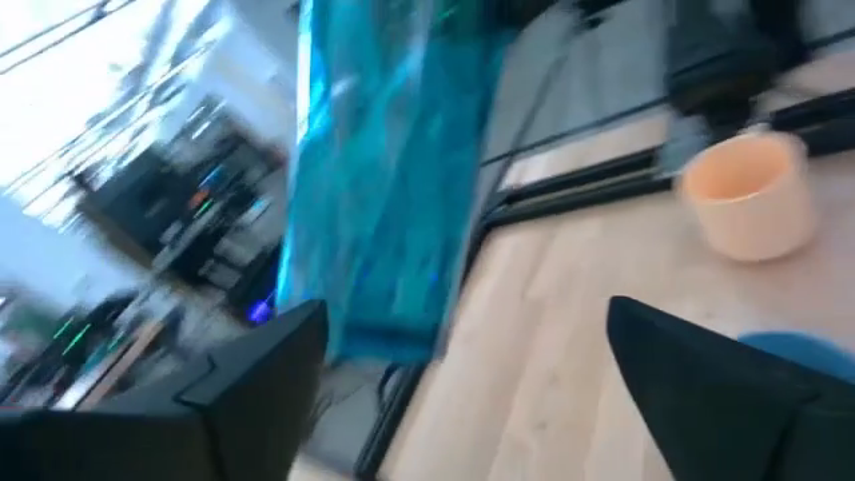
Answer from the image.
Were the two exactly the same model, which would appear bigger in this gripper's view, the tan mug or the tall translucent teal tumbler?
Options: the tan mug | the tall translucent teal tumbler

the tall translucent teal tumbler

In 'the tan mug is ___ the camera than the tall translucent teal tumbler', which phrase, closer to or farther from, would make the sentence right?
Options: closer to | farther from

farther from

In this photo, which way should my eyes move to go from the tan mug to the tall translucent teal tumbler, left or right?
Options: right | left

left

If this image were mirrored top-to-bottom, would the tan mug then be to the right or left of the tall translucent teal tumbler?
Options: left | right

right

